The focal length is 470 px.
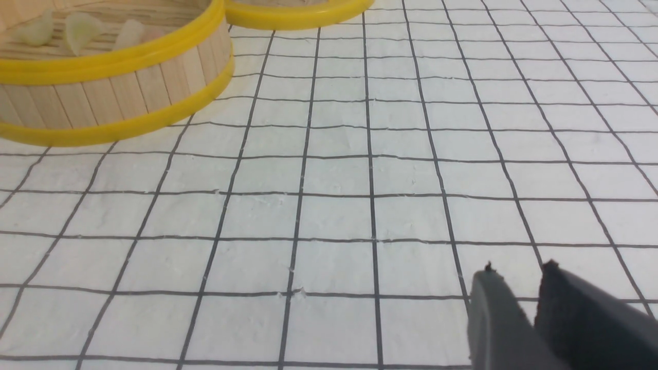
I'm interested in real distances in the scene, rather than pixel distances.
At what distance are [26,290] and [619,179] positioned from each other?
0.392 meters

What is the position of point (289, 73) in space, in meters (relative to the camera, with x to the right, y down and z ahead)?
(-0.047, -0.116, 0.450)

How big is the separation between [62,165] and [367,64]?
11.13 inches

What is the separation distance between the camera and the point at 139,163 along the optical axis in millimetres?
347

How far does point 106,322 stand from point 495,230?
0.770 ft

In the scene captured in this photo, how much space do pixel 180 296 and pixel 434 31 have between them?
1.324 ft

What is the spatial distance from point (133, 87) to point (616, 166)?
365mm

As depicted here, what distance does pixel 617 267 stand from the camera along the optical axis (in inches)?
10.97

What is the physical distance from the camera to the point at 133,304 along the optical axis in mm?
259

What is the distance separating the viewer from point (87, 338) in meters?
0.243

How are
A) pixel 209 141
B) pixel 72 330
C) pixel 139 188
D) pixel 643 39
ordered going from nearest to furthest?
1. pixel 72 330
2. pixel 139 188
3. pixel 209 141
4. pixel 643 39

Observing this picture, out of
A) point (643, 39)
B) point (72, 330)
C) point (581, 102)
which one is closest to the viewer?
point (72, 330)

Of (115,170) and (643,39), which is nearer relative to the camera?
(115,170)

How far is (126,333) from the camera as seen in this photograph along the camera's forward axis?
0.806 ft

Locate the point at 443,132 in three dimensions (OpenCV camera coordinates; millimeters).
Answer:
(85, -50, 381)

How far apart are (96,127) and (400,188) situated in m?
0.235

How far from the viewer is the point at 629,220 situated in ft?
1.009

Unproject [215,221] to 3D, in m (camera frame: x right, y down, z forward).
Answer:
(-0.081, 0.018, 0.305)

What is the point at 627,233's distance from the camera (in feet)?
0.983

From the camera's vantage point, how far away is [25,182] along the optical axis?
1.091 feet

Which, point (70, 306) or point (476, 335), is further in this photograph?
point (70, 306)

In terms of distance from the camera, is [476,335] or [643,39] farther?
[643,39]

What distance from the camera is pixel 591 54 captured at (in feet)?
1.580
